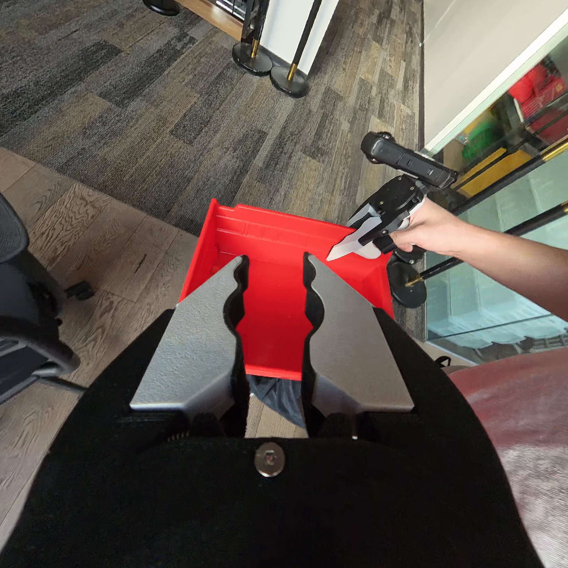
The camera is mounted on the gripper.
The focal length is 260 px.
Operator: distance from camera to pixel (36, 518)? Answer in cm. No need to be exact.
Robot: About 5 cm
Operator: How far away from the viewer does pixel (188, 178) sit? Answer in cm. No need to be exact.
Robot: About 140 cm
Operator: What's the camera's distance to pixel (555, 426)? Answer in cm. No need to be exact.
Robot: About 25 cm
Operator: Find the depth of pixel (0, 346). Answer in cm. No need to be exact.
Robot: About 43 cm
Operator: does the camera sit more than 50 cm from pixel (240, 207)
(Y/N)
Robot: N
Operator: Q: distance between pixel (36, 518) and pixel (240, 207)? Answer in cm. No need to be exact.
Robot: About 34 cm
